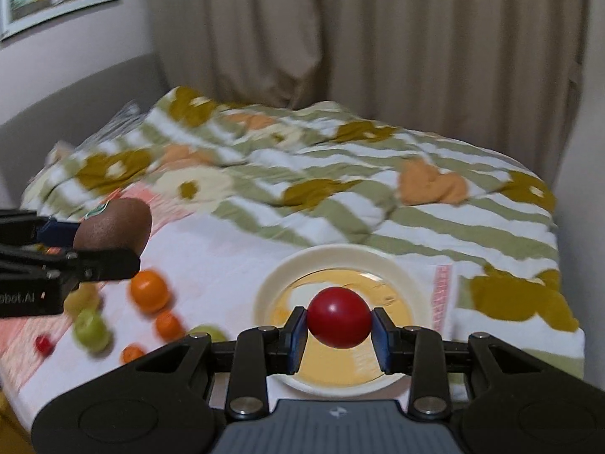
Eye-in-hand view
Question: Were the photo printed and hung upside down on a wall, which of the brown kiwi or the red tomato at (338,316) would be seen nearer the floor?
Answer: The brown kiwi.

Question: Making a two-panel strip of the red tomato at (338,316) and the brown kiwi arranged as they are in the photo, which panel goes on the right, the brown kiwi or the red tomato at (338,316)?
Answer: The red tomato.

Question: Scanning the photo from the right edge inward, does the red tomato at (338,316) show up later than the brown kiwi?
Answer: No.

